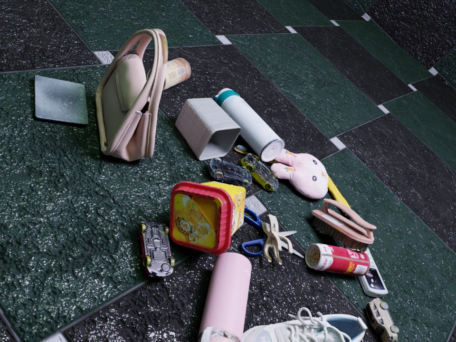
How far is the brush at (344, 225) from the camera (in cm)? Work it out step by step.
Opposite edges: (313, 209), (370, 244)
True size parallel to the image plane ≈ 14.4 cm
Apparent size = sqrt((370 - 313)^2 + (244 - 209)^2) = 67 px
Focal length ≈ 440 px
Distance = focal length * true size / apparent size = 440 * 14.4 / 67 = 94.6 cm
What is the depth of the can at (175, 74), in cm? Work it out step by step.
Opposite edges: (185, 59), (163, 89)
True size parallel to the image plane ≈ 9.0 cm
Apparent size = sqrt((185 - 163)^2 + (89 - 59)^2) = 37 px
Distance = focal length * true size / apparent size = 440 * 9.0 / 37 = 107.0 cm
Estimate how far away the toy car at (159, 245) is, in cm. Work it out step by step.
Opposite edges: (152, 222), (161, 277)
True size parallel to the image plane ≈ 9.2 cm
Apparent size = sqrt((161 - 152)^2 + (277 - 222)^2) = 56 px
Distance = focal length * true size / apparent size = 440 * 9.2 / 56 = 72.3 cm
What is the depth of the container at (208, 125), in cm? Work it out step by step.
Opposite edges: (183, 106), (229, 152)
True size parallel to the image plane ≈ 14.4 cm
Apparent size = sqrt((229 - 183)^2 + (152 - 106)^2) = 65 px
Distance = focal length * true size / apparent size = 440 * 14.4 / 65 = 97.5 cm
